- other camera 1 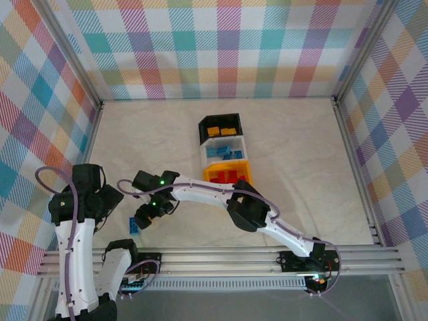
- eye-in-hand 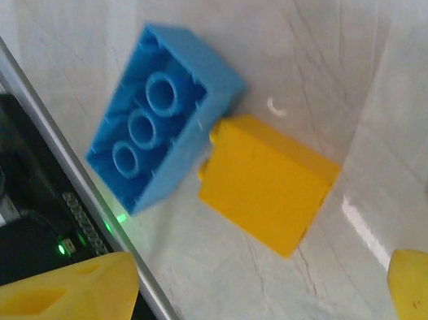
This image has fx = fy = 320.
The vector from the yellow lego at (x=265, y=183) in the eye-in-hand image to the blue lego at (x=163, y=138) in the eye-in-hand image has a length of 40 millimeters.
